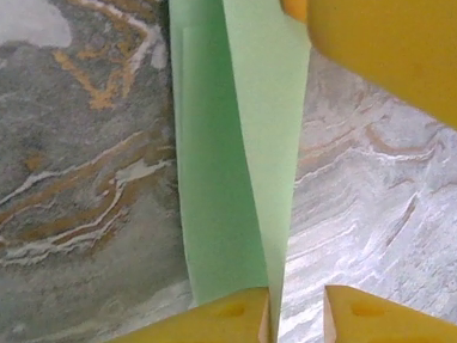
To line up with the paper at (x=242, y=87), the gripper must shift left.
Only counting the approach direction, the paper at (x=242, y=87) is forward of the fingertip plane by 2.6 centimetres.
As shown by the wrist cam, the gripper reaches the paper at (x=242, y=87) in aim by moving up.
